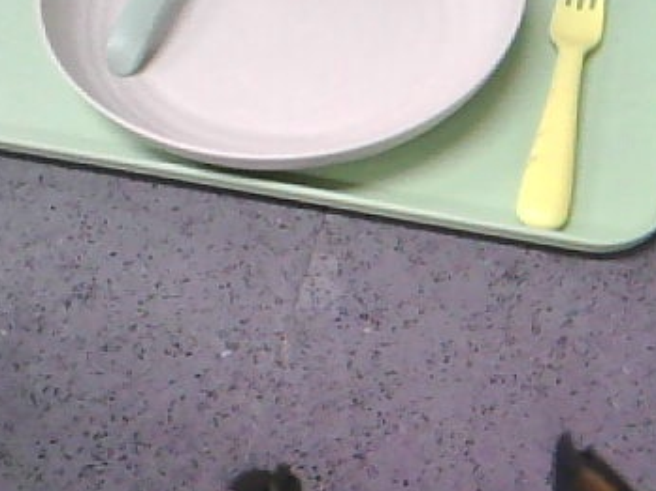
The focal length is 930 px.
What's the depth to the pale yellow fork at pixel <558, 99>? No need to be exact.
Roughly 41 cm.
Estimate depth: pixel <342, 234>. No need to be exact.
About 39 cm from the camera.
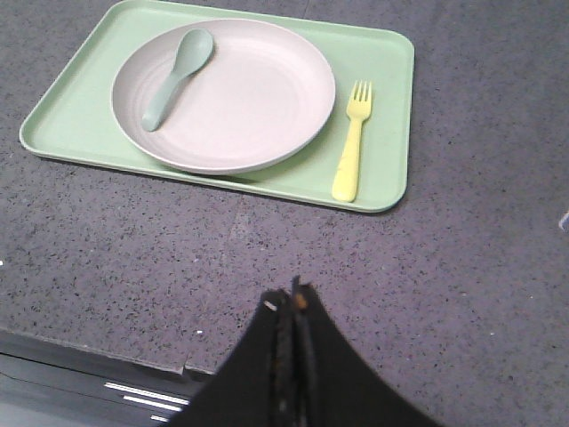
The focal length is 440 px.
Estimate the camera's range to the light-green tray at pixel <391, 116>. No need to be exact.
About 46 cm from the camera.
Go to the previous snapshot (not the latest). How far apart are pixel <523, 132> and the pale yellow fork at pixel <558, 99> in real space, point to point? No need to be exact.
Straight line: 2 cm.
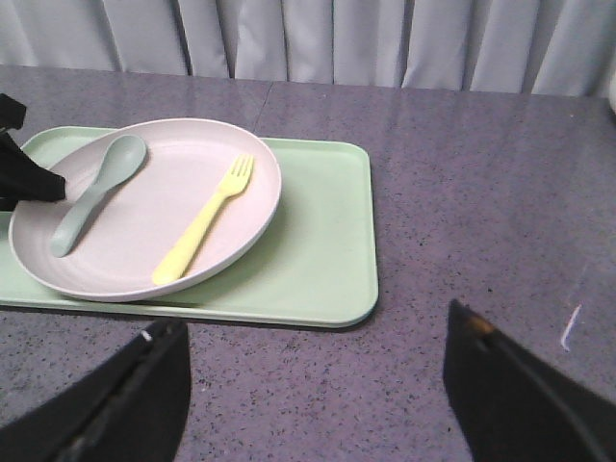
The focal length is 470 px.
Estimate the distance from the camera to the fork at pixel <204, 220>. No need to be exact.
Depth: 43 cm.
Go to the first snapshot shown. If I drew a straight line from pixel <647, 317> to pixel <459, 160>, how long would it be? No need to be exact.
It comes to 11 cm.
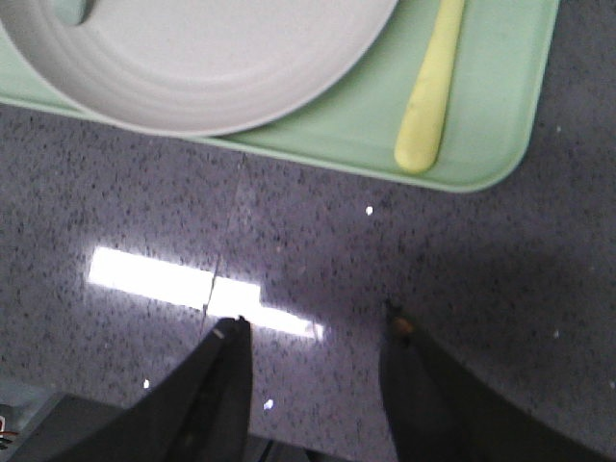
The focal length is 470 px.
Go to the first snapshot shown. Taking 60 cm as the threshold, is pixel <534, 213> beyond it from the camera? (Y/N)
N.
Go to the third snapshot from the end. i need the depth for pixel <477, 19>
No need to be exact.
Depth: 56 cm.
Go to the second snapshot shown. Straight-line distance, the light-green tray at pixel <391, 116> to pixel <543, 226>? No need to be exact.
Just about 17 cm.
